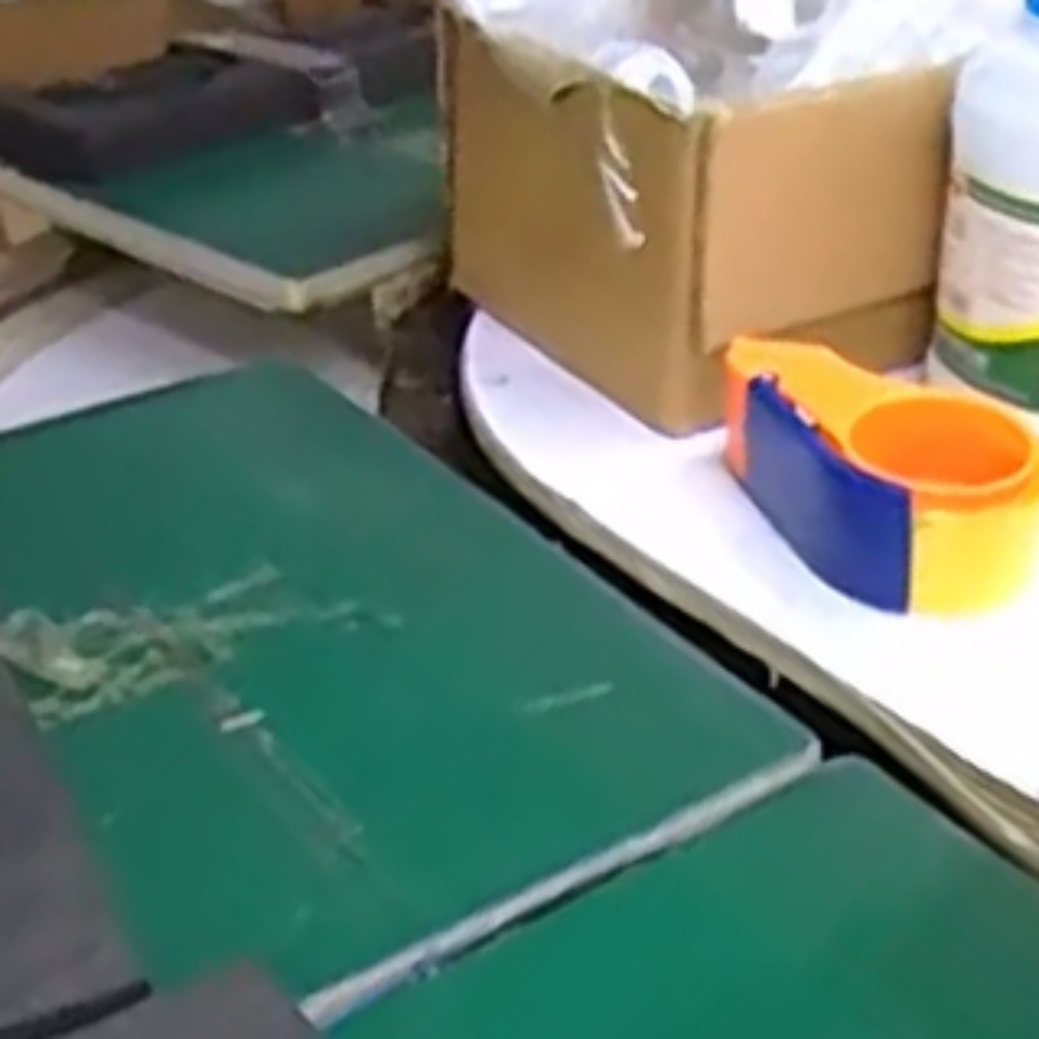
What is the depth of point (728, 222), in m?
0.832
